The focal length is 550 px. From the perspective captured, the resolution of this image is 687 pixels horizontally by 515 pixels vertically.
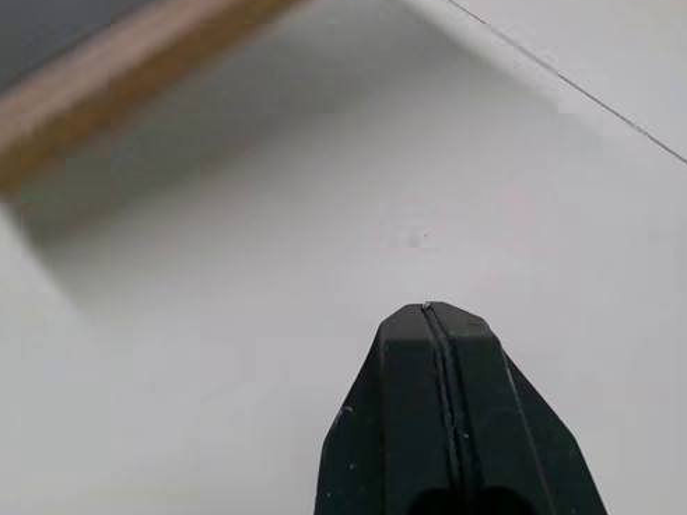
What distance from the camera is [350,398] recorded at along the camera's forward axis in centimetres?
7.3

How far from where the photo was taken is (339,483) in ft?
0.199

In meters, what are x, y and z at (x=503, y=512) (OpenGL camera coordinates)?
(0.017, -0.027, -0.057)

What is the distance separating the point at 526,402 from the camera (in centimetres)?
6.7

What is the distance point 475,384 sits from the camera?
67 mm

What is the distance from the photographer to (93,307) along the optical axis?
15.1 centimetres

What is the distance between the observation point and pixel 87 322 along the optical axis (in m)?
0.148

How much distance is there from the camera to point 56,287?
0.154 m

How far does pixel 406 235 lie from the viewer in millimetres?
161

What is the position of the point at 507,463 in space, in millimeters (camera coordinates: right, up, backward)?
(17, -22, -58)

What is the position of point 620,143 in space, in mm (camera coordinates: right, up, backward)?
(104, 43, -203)

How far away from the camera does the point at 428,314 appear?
87 millimetres
